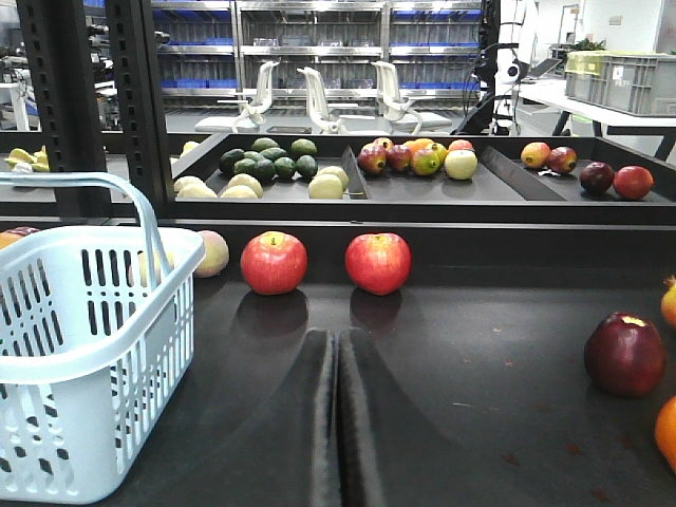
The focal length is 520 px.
Under 32 centimeters from the camera, point <50, 256>? Answer: No.
Tell me how far into the scene point <434, 266> sits, measured from the camera. Answer: 87.4 centimeters.
Pick the nearer of point <62, 324> and point <226, 175>. Answer: Point <62, 324>.
distance point <226, 175> and point <50, 256> Answer: 82.3 centimeters.
What's the distance to point <567, 275> from the camera position? Answer: 84.2 centimeters.
distance camera point <604, 424> Answer: 51.1 centimeters.
Along the viewing direction, how far away is point <491, 415>? Answer: 52.3 centimeters.
So how far is point <491, 415> from point <604, 424>? Answer: 10.6 centimeters.
